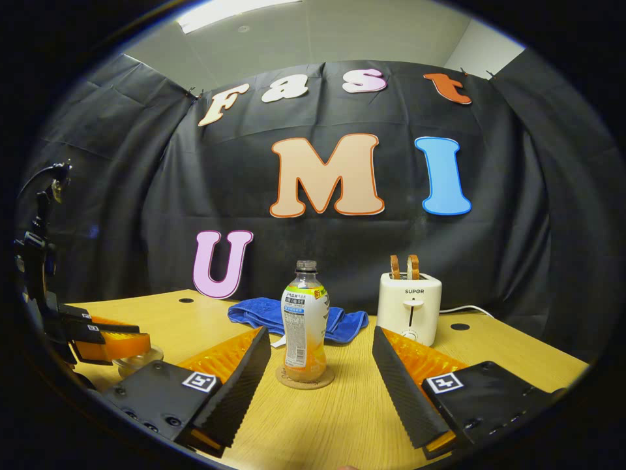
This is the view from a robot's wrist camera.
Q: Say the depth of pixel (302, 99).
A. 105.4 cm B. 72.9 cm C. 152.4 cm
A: B. 72.9 cm
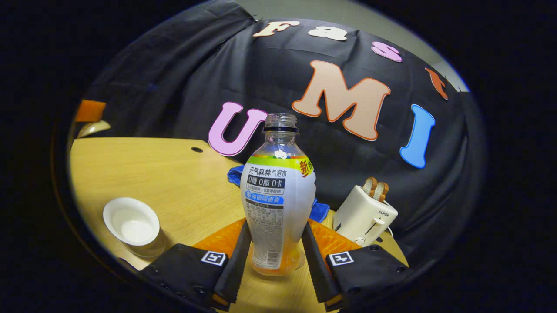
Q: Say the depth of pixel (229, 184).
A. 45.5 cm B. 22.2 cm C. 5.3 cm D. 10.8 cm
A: A. 45.5 cm
